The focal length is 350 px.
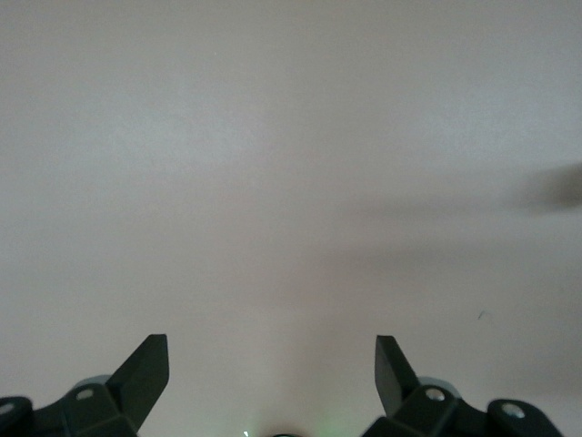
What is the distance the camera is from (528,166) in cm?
62.2

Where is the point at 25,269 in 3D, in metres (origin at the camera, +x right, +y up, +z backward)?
(-0.501, -0.087, -0.653)

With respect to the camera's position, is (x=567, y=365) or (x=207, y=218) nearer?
(x=207, y=218)

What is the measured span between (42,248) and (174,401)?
38.9 cm

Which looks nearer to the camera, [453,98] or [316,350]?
[453,98]

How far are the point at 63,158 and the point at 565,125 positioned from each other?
88.5 centimetres

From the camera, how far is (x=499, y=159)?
2.035 feet

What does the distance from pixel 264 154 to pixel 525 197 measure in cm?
47.6

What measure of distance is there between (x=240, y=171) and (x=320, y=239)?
18.9 cm

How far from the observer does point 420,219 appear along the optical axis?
63.8cm

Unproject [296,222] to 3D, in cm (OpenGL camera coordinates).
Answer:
(0.4, 0.0, -64.0)

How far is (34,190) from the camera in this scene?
62.9 cm

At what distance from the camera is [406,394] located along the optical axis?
11.5cm

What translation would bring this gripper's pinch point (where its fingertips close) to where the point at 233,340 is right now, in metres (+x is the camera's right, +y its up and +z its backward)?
(-0.107, -0.166, -0.514)

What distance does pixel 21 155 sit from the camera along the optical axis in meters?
0.618

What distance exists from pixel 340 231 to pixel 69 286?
519mm

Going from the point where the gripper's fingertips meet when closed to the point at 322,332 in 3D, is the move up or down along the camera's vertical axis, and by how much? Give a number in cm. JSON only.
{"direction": "down", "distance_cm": 14.9}

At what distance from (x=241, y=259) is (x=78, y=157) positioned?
341mm

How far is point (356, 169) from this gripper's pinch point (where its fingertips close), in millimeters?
499

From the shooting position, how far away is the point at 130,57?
591 millimetres

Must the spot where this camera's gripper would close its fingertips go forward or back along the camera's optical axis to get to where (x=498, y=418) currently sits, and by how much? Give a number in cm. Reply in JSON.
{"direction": "back", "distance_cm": 7.0}

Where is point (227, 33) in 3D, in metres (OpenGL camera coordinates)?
(-0.110, 0.316, -0.584)

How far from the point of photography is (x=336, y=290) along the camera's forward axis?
661mm

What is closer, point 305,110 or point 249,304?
point 305,110

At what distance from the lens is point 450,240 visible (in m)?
0.645
